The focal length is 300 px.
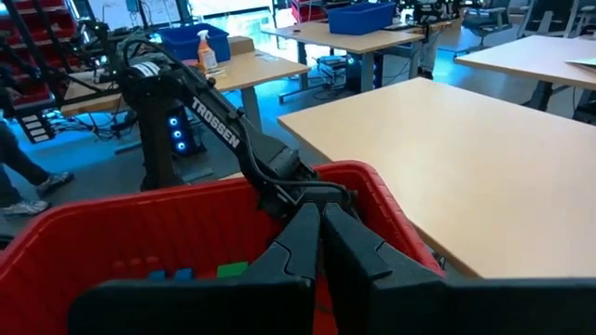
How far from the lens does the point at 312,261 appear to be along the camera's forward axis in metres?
0.065

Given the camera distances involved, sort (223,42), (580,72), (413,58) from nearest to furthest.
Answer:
(580,72)
(223,42)
(413,58)

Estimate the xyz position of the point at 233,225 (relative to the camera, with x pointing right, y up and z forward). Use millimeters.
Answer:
(-102, -100, 489)

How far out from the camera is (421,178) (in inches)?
29.88

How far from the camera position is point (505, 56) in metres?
1.538

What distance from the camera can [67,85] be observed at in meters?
2.078

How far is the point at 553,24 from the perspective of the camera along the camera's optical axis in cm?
341.2

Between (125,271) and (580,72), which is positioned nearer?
(125,271)

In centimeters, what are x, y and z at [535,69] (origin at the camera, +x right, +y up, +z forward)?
(106.3, 42.0, 133.6)

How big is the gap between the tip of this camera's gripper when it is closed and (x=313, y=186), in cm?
32.3

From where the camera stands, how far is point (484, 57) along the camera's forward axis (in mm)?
1557

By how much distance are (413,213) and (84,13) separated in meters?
3.959

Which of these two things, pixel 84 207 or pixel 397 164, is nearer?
pixel 84 207

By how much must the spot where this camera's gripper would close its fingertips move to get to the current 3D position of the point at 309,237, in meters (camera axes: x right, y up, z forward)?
(-0.007, 0.000, -0.032)

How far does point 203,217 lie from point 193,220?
0.017 meters

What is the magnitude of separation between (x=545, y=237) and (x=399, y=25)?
9.523 ft

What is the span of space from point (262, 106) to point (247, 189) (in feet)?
10.001

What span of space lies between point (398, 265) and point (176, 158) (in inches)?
110.27

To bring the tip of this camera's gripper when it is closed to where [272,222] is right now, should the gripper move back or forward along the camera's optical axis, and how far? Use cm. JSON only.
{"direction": "forward", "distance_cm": 38.3}

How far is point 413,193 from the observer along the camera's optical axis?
714 mm

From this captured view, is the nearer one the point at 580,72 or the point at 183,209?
the point at 183,209

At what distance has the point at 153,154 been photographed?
559 millimetres

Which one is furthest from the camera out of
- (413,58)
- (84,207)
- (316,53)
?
(316,53)

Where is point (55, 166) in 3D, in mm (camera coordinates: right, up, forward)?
(-2158, -23, 2683)

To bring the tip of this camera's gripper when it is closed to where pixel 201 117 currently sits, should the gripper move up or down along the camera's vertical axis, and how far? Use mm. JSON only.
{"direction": "up", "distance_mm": 85}

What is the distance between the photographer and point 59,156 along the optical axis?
283.8 centimetres

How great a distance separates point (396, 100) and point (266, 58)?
146.8 centimetres
